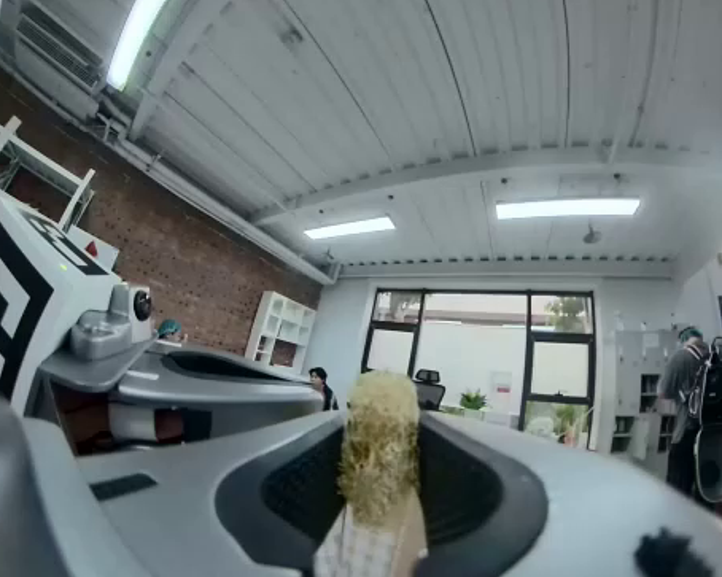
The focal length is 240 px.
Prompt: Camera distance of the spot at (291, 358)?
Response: 4.09 meters

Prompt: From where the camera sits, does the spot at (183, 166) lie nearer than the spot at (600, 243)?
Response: no

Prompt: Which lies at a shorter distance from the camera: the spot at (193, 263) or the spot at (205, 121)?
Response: the spot at (205, 121)

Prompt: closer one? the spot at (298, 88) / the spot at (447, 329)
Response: the spot at (298, 88)

